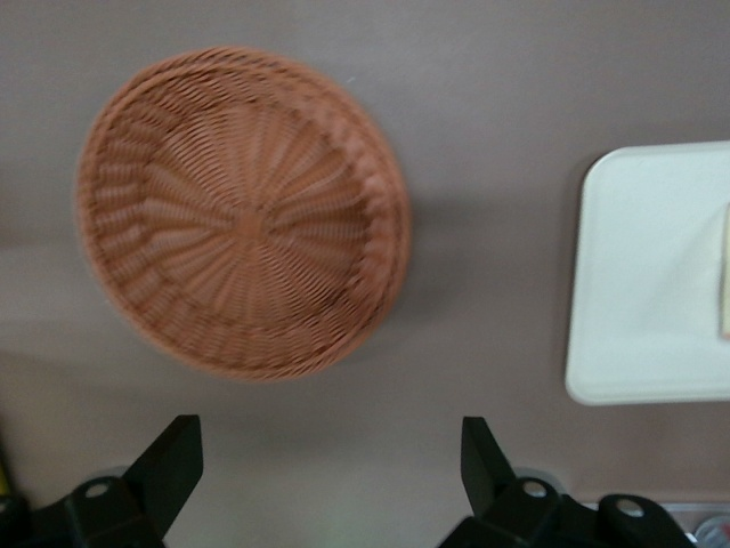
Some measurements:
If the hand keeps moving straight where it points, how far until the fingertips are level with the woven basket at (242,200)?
27.3 centimetres
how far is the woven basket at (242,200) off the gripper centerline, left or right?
left by 10.5 centimetres
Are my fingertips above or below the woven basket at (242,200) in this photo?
below
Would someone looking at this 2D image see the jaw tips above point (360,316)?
no
